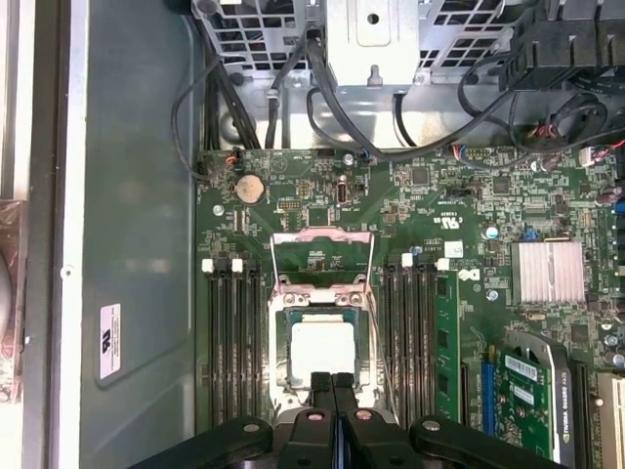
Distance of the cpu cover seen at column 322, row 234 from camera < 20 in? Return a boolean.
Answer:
True
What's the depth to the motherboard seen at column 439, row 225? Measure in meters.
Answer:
0.277 m
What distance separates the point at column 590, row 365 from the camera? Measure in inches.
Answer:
10.6 in
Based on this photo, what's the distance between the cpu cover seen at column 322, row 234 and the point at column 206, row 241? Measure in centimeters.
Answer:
8.4 cm
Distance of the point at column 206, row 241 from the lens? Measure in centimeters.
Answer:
28.0 cm
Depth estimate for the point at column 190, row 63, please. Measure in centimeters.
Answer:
27.8 cm
